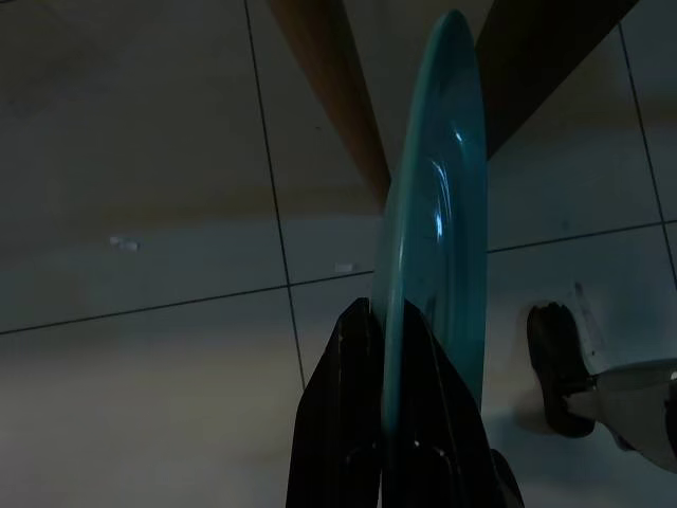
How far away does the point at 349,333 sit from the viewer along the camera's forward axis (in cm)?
8.6

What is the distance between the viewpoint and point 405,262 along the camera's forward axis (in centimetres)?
8.5

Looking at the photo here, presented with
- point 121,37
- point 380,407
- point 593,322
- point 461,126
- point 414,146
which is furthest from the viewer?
point 121,37

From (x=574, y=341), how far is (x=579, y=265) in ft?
0.38

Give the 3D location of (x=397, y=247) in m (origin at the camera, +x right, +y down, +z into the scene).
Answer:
(0.010, -0.001, 0.085)

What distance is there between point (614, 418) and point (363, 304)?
50.0 cm

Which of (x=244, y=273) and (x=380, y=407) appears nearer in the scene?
(x=380, y=407)

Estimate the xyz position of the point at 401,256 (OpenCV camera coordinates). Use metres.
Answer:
(0.011, 0.001, 0.085)

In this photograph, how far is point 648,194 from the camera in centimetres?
64.5

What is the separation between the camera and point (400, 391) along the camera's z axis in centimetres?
7.4

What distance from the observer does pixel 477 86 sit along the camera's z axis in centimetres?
17.4

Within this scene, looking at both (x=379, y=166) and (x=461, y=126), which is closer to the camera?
(x=461, y=126)

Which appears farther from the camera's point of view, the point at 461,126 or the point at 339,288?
the point at 339,288

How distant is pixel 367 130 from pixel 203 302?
1.351ft

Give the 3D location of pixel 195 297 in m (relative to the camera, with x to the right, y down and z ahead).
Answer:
(-0.239, 0.074, 0.664)

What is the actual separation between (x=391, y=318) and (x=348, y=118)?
1.042 feet

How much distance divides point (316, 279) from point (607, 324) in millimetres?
441

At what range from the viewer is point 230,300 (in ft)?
2.19

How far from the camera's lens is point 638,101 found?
0.66 meters

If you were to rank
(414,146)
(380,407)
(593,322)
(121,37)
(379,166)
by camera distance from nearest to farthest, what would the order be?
(380,407)
(414,146)
(379,166)
(593,322)
(121,37)

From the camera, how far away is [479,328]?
8.80 inches

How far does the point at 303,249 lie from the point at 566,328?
40.8cm

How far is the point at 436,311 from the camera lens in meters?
0.20
